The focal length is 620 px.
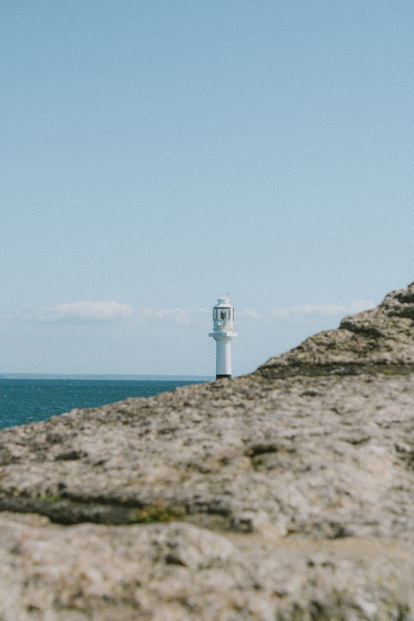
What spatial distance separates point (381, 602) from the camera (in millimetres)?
3949

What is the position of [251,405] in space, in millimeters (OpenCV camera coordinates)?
(469, 1012, 6562)

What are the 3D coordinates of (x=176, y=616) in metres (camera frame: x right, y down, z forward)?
(-0.18, 1.87, 3.77)

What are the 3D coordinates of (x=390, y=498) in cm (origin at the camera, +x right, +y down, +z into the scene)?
(148, 151, 497)

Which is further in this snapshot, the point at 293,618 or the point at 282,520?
the point at 282,520

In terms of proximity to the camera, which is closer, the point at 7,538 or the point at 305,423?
the point at 7,538

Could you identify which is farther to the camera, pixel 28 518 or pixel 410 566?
pixel 28 518

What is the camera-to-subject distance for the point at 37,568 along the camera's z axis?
4.13 m

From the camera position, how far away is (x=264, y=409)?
6.42m

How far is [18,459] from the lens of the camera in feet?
20.6

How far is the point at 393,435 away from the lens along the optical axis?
5.72 metres

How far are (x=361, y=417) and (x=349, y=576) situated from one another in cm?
223

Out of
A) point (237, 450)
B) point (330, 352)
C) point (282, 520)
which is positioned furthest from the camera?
point (330, 352)

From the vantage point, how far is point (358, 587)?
3959mm

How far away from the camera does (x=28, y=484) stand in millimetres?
5602

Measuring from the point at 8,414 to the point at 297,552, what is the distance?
7138 centimetres

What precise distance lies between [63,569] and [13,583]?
33cm

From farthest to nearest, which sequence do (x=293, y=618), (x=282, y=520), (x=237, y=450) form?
1. (x=237, y=450)
2. (x=282, y=520)
3. (x=293, y=618)

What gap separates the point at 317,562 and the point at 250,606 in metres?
0.59

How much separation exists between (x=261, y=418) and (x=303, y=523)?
1596 mm

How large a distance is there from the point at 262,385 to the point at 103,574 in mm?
3410

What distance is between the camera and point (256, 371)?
7.56m

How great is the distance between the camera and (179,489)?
5062 mm
